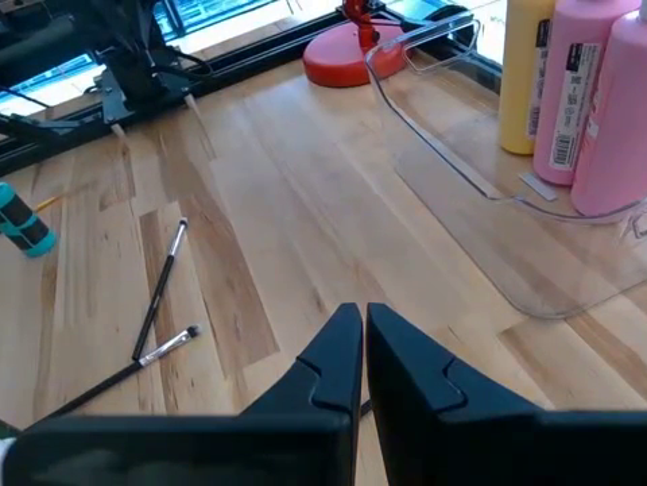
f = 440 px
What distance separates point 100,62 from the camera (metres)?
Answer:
0.568 m.
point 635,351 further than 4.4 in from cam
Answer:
Yes.
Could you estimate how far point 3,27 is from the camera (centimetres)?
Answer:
78.5 cm.
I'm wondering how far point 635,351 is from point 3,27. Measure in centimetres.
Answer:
103.4 cm.
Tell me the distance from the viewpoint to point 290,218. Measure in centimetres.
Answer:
41.0 cm.
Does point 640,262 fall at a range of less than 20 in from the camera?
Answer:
Yes.
